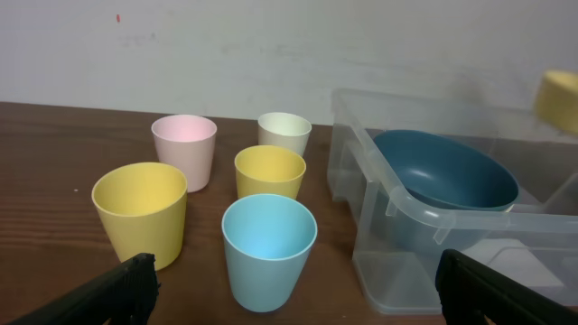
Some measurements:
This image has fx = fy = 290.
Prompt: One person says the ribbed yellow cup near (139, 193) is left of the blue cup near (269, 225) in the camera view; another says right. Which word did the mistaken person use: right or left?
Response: Right

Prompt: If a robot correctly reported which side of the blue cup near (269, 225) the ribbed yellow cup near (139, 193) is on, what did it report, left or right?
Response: Left

